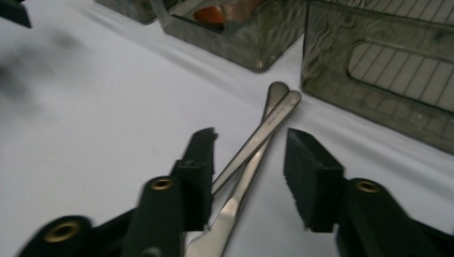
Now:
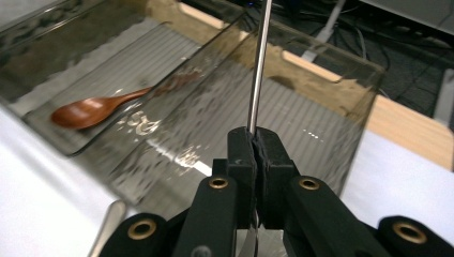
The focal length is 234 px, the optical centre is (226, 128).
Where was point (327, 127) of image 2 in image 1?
out of view
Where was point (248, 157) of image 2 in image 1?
on the gripper
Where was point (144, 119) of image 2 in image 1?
out of view
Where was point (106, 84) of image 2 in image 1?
out of view
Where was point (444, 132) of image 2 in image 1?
out of view
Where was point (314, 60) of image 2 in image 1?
out of view
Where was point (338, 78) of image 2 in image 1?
out of view
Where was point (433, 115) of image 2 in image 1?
out of view
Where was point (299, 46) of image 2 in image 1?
out of view
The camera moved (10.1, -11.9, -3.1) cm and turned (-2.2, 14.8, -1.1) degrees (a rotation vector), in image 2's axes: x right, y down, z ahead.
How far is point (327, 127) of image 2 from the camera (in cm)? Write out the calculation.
Match in image 1: out of view, so can't triangulate
Estimated depth ≈ 29.7 cm
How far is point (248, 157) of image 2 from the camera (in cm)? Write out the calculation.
Match in image 1: it moves with the camera, so can't triangulate
Estimated depth ≈ 7.9 cm
